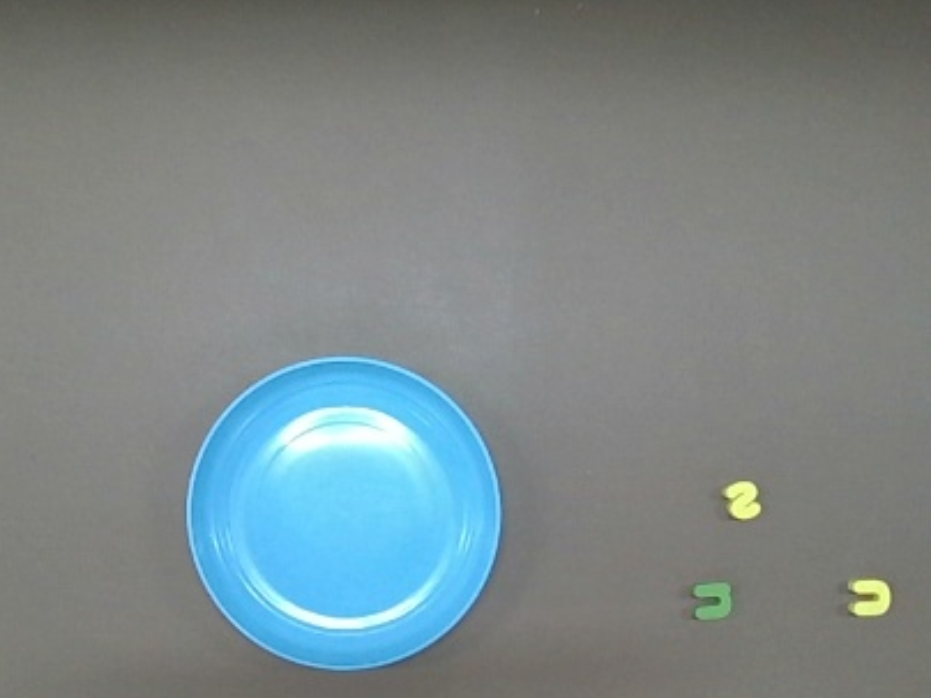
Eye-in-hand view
object width the blue plate - 0.197 metres.
depth to the blue plate - 0.581 metres.
